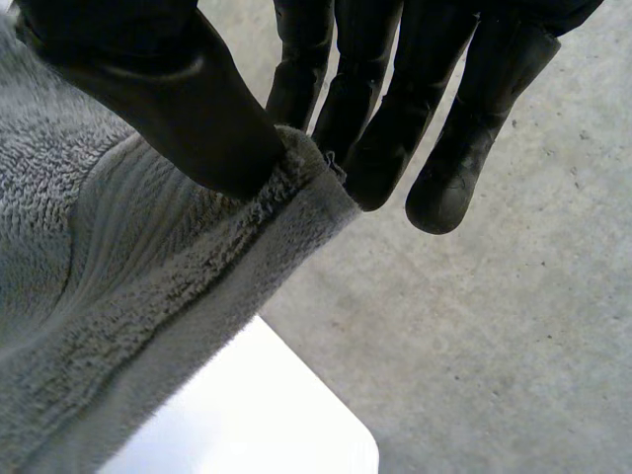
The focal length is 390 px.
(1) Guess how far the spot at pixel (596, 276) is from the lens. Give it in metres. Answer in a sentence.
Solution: The camera sees the spot at pixel (596, 276) at a depth of 0.648m.
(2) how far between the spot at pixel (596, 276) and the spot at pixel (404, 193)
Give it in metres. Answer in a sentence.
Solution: The estimated distance from the spot at pixel (404, 193) to the spot at pixel (596, 276) is 0.350m.
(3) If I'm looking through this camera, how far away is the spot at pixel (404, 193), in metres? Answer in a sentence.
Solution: The distance from the camera to the spot at pixel (404, 193) is 0.712m.
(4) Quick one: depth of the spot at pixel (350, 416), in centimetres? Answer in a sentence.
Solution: Seen from the camera, the spot at pixel (350, 416) lies at a depth of 77.6cm.
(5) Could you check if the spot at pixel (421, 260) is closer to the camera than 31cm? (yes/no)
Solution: no
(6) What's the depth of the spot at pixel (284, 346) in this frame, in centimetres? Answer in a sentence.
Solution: The spot at pixel (284, 346) is at a depth of 80.6cm.
